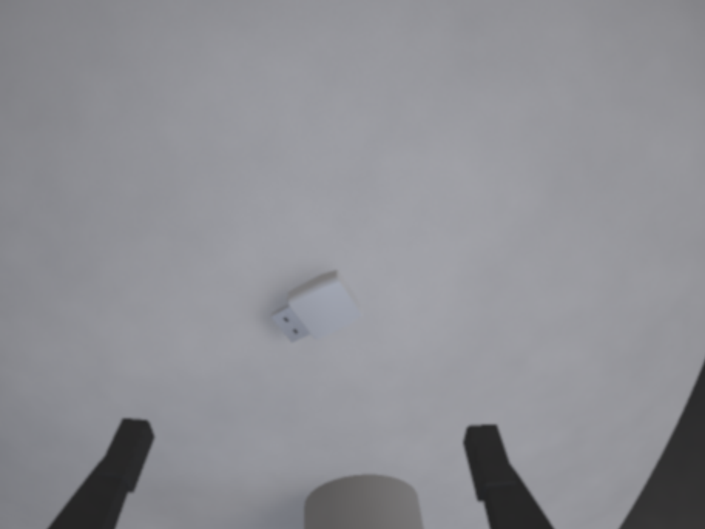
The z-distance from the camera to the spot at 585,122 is 0.14 m.
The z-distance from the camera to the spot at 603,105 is 0.14 m.
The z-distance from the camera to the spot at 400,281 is 0.17 m.
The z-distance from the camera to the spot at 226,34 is 0.12 m.
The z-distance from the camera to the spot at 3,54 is 0.11 m.
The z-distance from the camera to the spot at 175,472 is 0.22 m.
